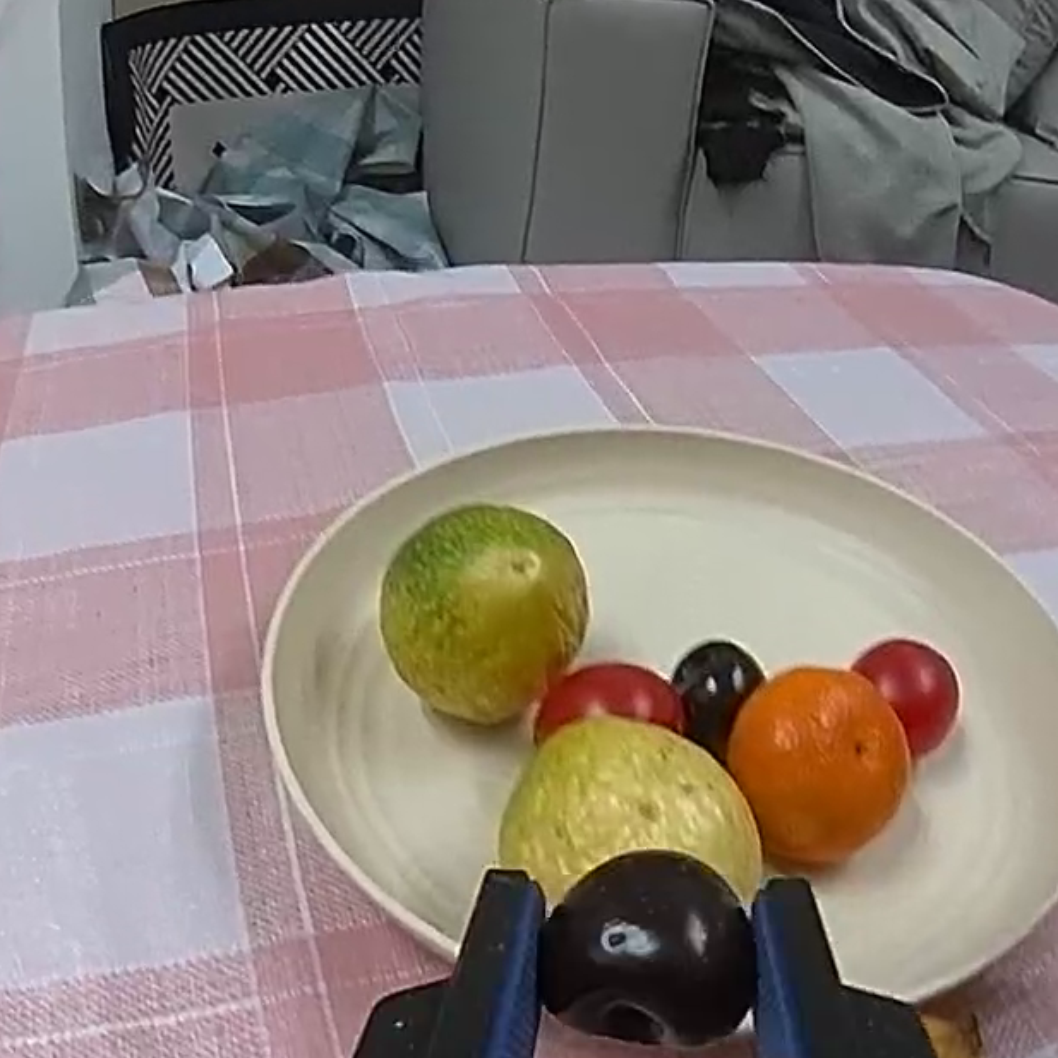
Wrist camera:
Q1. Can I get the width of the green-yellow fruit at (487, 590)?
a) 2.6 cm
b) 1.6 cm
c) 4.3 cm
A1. c)

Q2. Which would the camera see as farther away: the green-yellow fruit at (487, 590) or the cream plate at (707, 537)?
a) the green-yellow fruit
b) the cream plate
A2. b)

